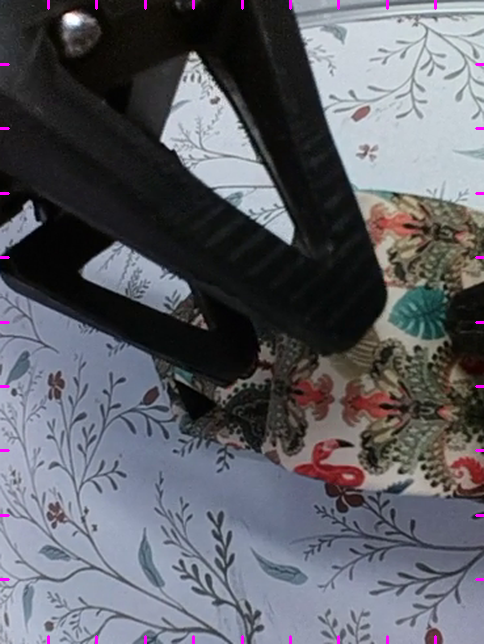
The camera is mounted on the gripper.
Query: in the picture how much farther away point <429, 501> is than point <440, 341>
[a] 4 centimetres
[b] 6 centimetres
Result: [a] 4 centimetres
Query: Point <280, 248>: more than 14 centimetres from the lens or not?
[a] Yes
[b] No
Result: [b] No
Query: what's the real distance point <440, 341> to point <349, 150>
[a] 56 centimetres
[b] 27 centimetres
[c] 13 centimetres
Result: [c] 13 centimetres
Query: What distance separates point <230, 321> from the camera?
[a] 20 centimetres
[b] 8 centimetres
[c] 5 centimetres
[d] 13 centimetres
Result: [d] 13 centimetres
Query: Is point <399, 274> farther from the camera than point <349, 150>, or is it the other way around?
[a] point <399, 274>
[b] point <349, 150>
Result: [b] point <349, 150>
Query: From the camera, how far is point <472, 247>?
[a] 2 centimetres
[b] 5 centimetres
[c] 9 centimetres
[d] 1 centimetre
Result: [c] 9 centimetres
